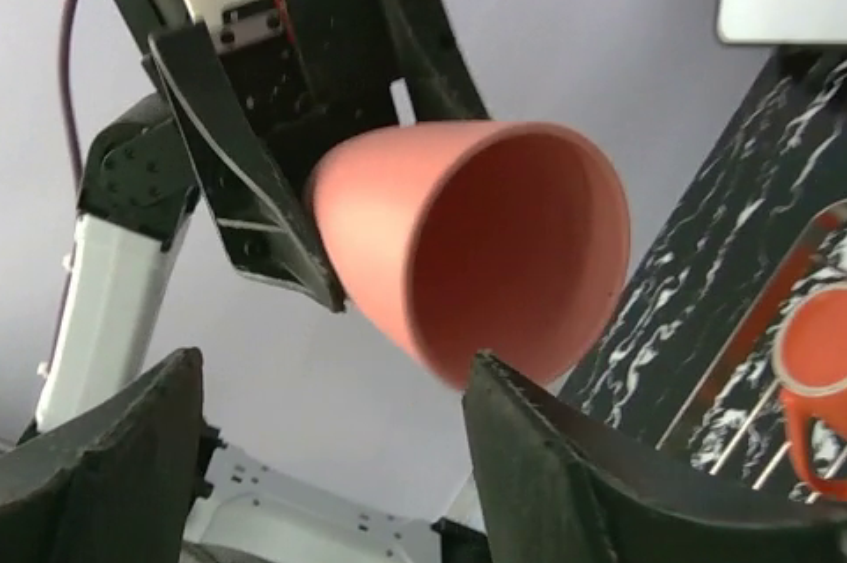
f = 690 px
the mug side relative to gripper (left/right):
right
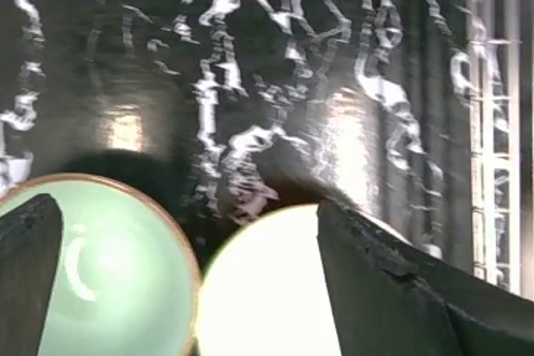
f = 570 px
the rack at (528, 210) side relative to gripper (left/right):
right
